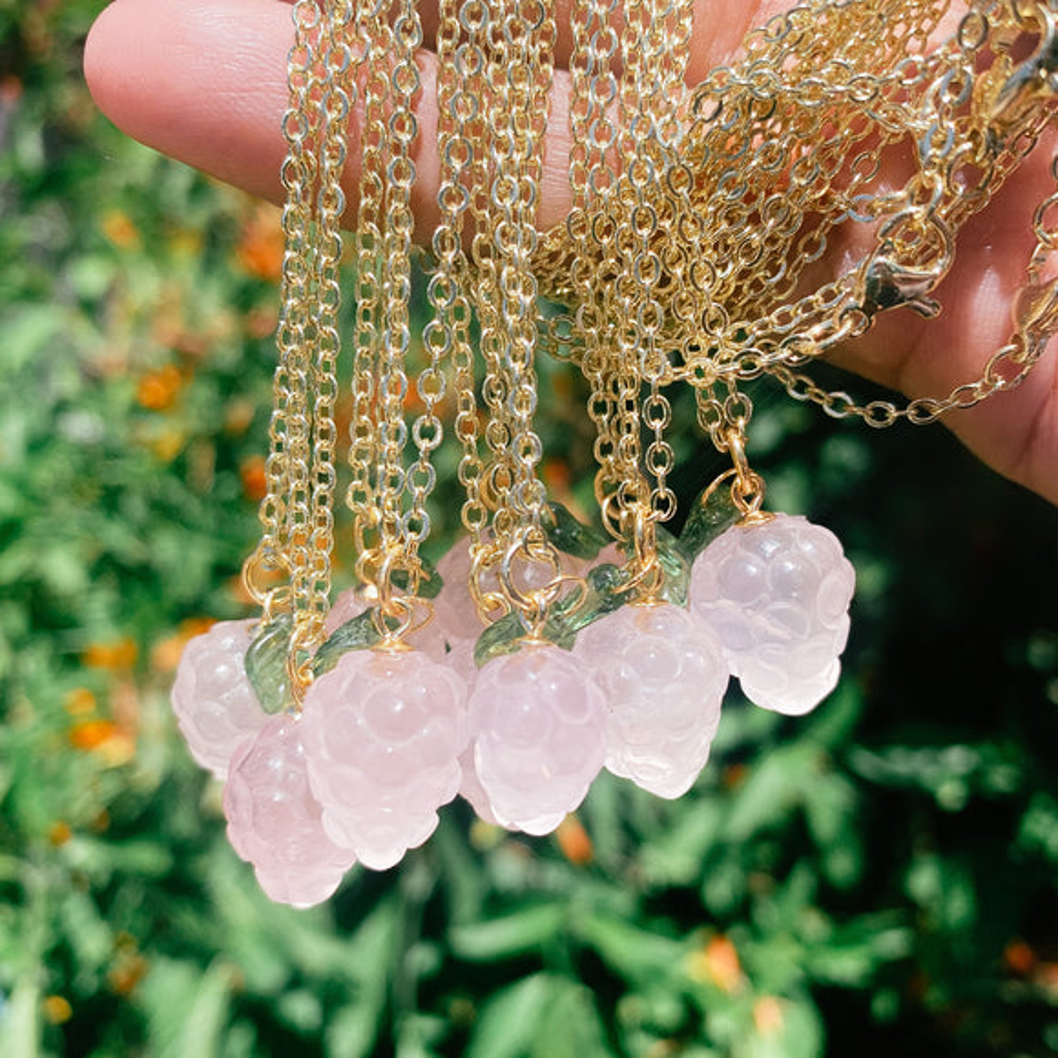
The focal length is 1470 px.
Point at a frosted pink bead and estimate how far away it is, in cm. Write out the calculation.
Location: (385, 750)
Endpoints: (371, 867), (396, 652)
Size in pixels = √((396 - 371)² + (867 - 652)²) = 216 px
True size ≈ 1.5 cm
Depth = focal length × true size / size in pixels = 1470 × 1.5 / 216 = 10.2 cm
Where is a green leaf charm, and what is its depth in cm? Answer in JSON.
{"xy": [270, 664], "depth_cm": 11.4}
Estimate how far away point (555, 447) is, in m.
0.157
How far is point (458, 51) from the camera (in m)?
0.118
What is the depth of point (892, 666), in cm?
16.1
